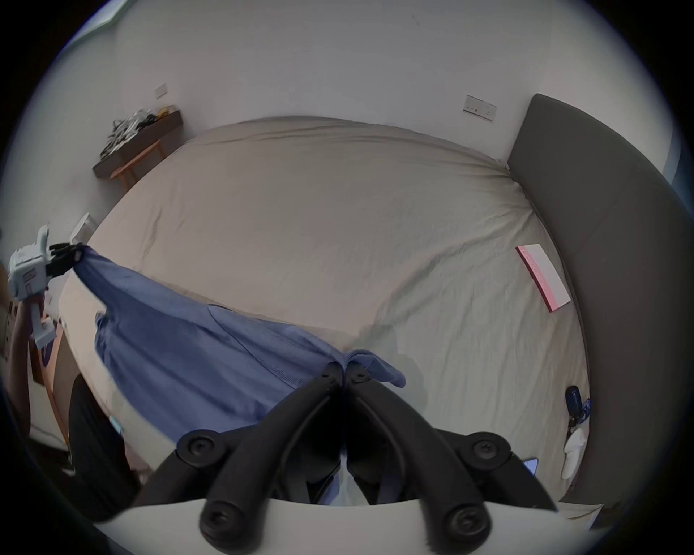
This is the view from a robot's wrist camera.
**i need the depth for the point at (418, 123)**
Around 33.0 inches

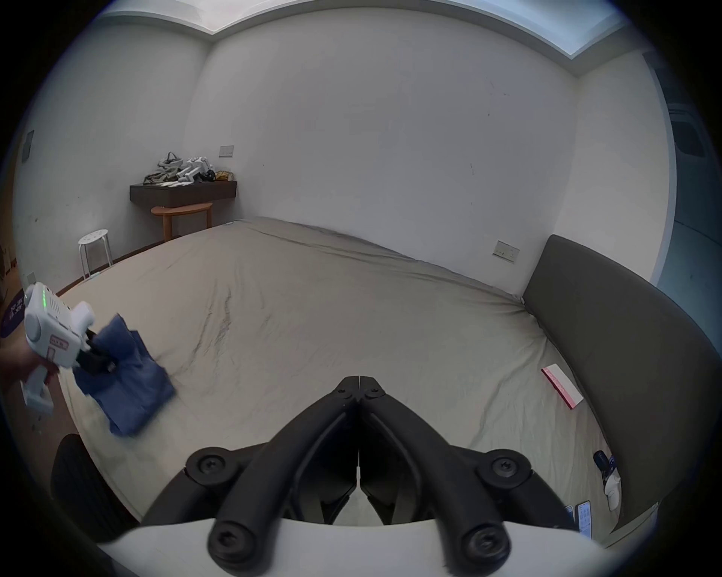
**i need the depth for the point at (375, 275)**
Around 36.8 inches

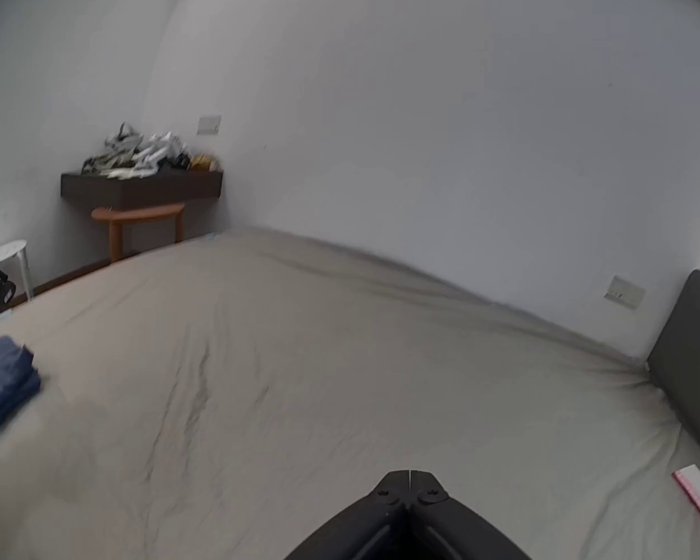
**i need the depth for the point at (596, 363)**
Around 34.0 inches

